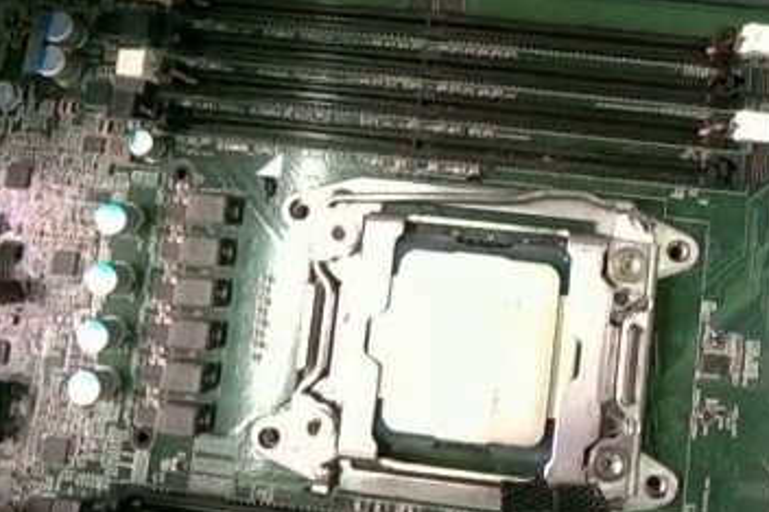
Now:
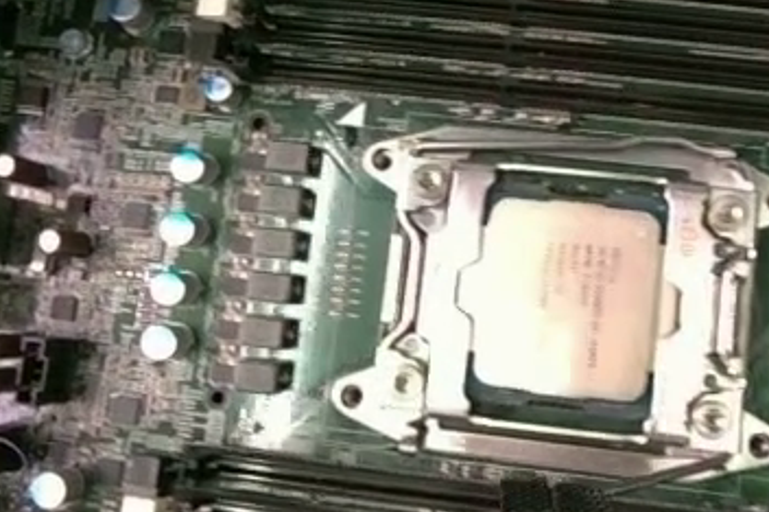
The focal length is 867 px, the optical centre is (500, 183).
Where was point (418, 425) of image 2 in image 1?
[331, 466]
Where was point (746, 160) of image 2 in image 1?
[647, 212]
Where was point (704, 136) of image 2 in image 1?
[609, 188]
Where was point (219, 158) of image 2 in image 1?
[144, 207]
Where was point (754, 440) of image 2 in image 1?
[651, 482]
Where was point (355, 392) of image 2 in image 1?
[272, 434]
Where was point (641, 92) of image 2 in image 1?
[548, 145]
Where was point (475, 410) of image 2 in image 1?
[383, 453]
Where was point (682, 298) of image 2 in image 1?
[582, 347]
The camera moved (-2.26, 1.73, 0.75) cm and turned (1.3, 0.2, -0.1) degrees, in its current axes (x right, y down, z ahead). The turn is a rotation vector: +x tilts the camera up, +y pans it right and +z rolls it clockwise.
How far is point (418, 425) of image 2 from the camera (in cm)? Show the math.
Same point in image 1: (331, 466)
Lens distortion: small
With the camera's turn undone = (331, 466) rotated by (-1.3, -0.2, 0.1) degrees = (326, 488)
Parallax in x = 326 - 418 = -92 px
Pixels from centre = 326 - 500 = -174 px
Depth = (focal length * move right - pixels from centre * move ahead) / parallax = (867 * (-2.26) - (-174) * 0.75) / (-92) = (-1959.42 - (-130.5)) / (-92) = -1828.92 / (-92) = 19.9 cm
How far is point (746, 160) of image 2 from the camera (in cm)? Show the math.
Same point in image 1: (647, 212)
Lens distortion: small
With the camera's turn undone = (647, 212) rotated by (-1.3, -0.2, 0.1) degrees = (644, 232)
Parallax in x = 644 - 746 = -102 px
Pixels from centre = 644 - 500 = 144 px
Depth = (focal length * move right - pixels from centre * move ahead) / parallax = (867 * (-2.26) - 144 * 0.75) / (-102) = (-1959.42 - 108) / (-102) = -2067.42 / (-102) = 20.3 cm
